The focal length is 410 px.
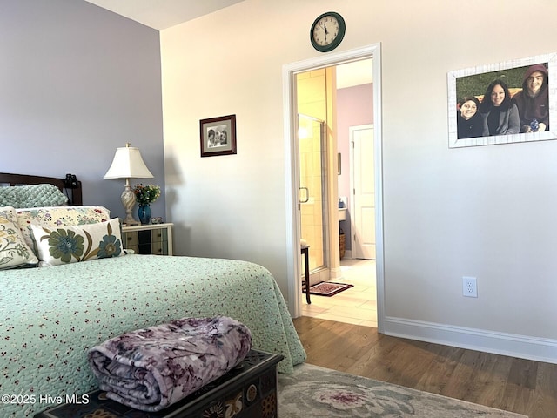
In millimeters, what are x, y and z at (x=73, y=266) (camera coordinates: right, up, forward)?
(-1097, -310, 2188)

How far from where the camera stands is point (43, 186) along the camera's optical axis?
2916mm

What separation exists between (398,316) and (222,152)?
2073mm

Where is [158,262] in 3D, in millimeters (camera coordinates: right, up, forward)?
(-671, -300, 2293)

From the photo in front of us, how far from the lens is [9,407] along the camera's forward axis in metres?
1.11

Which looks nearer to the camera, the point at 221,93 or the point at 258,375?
the point at 258,375

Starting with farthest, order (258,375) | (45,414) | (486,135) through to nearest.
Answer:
(486,135) → (258,375) → (45,414)

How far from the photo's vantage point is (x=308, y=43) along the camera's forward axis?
3242 mm

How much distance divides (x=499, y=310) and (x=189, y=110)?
3.14 m

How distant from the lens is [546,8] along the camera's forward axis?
2371 millimetres

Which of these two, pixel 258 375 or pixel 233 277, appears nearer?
pixel 258 375

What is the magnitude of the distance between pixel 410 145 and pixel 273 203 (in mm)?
1229

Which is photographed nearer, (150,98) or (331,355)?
(331,355)

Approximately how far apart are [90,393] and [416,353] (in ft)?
6.64

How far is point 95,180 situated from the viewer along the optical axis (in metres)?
3.61

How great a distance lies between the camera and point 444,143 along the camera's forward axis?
2709 millimetres

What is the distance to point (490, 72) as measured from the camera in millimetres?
2535

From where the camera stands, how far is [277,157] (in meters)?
3.46

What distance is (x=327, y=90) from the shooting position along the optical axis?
15.6 feet

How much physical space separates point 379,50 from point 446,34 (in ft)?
1.46

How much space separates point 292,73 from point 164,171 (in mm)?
1736

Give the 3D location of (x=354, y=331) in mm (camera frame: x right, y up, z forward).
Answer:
(575, -923, 3084)

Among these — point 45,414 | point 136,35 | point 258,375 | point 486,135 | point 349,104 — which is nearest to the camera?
point 45,414
